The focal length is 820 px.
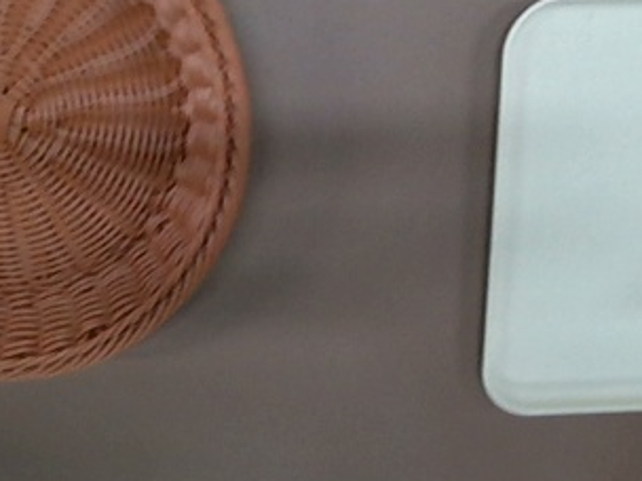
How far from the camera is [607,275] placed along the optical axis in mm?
530

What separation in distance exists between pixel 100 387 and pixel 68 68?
20.8 cm

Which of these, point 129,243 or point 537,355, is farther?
point 537,355

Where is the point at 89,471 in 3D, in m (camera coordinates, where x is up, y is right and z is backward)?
(-0.158, -0.158, -0.547)

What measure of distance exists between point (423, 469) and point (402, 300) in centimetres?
12.7

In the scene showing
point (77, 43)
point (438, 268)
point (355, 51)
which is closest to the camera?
point (77, 43)

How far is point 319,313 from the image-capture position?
52.4 centimetres

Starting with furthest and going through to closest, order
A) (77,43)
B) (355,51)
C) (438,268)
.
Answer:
(438,268) → (355,51) → (77,43)

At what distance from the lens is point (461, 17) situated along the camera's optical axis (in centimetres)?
47.3

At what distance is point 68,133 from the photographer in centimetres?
45.8

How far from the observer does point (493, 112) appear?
19.38 inches

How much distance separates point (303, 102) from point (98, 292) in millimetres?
164

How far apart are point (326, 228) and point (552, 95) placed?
154mm

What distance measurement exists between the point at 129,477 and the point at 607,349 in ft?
1.081

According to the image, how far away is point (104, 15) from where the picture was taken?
0.439 m

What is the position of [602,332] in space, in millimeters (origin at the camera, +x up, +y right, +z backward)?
(-60, 181, -543)

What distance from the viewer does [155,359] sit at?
0.525 metres

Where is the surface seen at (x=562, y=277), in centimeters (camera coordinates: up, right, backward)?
(-2.3, 15.1, -52.8)

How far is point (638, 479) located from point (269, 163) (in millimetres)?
343

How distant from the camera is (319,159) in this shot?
0.492 metres

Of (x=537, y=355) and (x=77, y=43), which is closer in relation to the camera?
(x=77, y=43)

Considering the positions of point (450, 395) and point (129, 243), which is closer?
point (129, 243)

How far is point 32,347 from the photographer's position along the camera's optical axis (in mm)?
464
